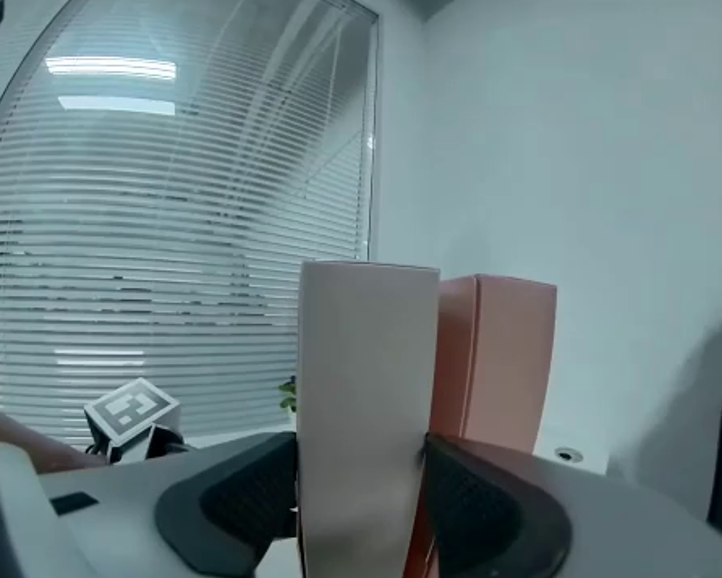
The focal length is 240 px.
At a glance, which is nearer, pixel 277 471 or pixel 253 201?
pixel 277 471

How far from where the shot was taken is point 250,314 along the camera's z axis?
556mm

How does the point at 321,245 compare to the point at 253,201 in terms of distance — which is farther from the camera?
the point at 321,245

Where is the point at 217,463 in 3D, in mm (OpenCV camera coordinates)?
(-39, 47, 51)

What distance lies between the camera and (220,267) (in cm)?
52.3

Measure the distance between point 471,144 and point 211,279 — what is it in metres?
0.913

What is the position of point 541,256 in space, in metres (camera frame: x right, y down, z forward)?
(0.485, -0.096, 0.576)

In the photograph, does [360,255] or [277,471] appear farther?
[360,255]

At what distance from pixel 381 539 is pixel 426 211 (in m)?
0.904

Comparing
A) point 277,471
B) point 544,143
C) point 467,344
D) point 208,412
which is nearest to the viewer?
point 277,471

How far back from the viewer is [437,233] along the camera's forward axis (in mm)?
871

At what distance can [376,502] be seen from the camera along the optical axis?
0.078 meters

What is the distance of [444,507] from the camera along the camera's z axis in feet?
0.208

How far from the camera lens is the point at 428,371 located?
0.285ft

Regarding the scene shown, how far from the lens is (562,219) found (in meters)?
0.532

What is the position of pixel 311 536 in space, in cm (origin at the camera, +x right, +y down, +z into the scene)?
(-2.1, 10.4, 7.3)

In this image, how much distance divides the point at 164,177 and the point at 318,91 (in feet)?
1.780

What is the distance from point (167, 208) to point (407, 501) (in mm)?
643

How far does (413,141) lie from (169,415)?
3.315ft

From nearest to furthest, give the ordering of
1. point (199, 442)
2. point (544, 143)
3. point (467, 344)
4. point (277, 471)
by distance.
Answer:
point (277, 471)
point (467, 344)
point (199, 442)
point (544, 143)

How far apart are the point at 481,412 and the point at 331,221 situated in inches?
26.28

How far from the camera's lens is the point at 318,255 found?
675 mm

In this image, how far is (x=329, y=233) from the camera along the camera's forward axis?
70.0cm
